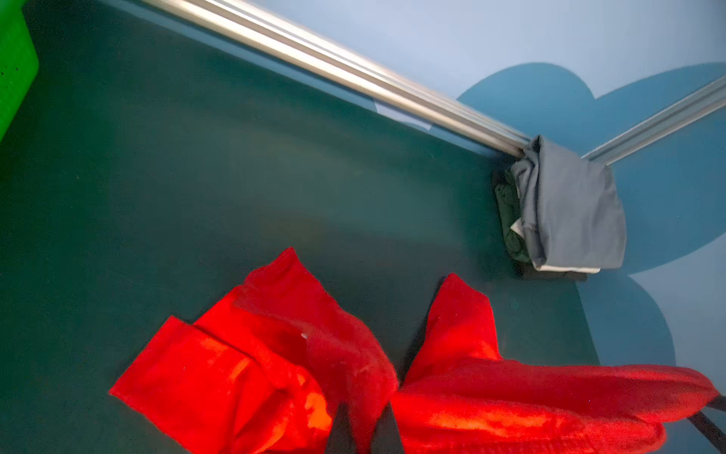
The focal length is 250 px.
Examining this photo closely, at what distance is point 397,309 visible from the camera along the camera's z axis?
349 mm

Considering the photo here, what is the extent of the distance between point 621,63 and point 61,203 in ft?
2.600

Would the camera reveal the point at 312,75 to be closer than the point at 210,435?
No

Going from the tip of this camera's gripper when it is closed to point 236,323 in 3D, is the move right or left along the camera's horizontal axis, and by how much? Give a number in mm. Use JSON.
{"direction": "left", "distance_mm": 120}

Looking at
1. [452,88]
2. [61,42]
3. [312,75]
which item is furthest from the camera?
[452,88]

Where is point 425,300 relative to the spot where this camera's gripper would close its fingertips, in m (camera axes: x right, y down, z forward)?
(0.097, 0.041, 0.279)

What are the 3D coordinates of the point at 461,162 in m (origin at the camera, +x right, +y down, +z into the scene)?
(0.206, -0.136, 0.514)

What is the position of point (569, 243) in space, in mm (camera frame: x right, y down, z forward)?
(377, 17, 455)

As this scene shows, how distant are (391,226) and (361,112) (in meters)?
0.198

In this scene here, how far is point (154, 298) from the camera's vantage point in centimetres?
24.3

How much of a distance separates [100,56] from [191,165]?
0.154m

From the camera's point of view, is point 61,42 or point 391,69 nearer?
point 61,42

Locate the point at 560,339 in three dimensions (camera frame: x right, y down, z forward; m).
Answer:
(0.378, 0.185, 0.477)

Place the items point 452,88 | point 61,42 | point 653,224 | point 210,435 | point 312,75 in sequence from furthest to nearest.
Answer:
point 653,224 > point 452,88 > point 312,75 > point 61,42 > point 210,435

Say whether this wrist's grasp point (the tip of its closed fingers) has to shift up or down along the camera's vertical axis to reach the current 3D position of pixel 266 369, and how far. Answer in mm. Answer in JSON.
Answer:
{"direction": "down", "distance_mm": 64}

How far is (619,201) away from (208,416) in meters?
0.766

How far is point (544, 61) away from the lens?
42.4cm

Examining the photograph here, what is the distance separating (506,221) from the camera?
0.501m

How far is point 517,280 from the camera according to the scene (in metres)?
0.476

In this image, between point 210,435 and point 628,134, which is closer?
point 210,435

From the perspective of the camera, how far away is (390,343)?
0.329 meters

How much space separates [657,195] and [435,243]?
20.38 inches

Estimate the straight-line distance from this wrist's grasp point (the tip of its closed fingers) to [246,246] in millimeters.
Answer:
240

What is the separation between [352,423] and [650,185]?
0.790 m

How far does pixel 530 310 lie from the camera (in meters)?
0.466

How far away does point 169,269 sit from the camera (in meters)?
0.256

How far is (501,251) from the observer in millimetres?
483
